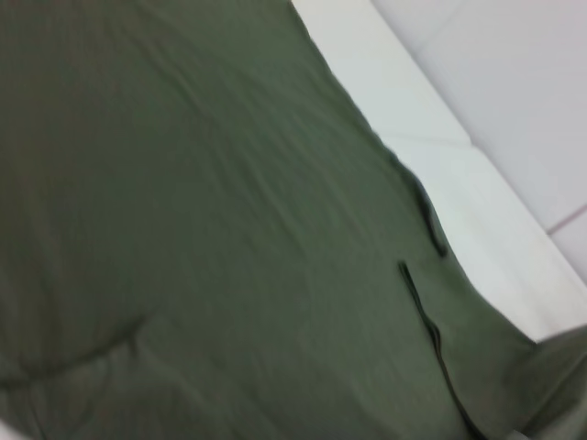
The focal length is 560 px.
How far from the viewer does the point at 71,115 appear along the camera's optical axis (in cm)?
36.8

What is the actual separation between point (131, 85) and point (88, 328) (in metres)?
0.215

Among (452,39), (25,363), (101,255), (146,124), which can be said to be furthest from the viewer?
(452,39)

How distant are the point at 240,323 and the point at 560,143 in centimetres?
67.5

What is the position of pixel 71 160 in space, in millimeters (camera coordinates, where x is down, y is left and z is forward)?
(-38, 132, 344)

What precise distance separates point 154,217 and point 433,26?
29.41 inches

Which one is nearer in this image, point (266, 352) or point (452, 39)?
point (266, 352)

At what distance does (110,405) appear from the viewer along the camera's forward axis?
26.6cm

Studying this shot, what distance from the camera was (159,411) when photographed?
28.1cm

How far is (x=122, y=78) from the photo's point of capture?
42.6cm

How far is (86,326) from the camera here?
11.08 inches

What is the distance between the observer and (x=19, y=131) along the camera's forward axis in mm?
333

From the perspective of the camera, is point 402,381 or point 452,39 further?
point 452,39

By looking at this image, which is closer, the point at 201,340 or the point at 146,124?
the point at 201,340

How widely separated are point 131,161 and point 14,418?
186mm

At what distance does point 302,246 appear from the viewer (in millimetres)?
441

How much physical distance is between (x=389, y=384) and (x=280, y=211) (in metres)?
0.156

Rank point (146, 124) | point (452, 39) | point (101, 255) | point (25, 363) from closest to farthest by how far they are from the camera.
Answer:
1. point (25, 363)
2. point (101, 255)
3. point (146, 124)
4. point (452, 39)

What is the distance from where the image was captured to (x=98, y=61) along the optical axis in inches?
16.51

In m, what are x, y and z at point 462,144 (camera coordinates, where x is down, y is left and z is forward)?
(-0.120, -0.267, 0.857)

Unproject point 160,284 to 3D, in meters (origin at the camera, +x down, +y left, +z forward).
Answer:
(0.036, 0.075, 0.328)

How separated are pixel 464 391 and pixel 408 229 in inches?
6.64

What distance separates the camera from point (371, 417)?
1.230 ft
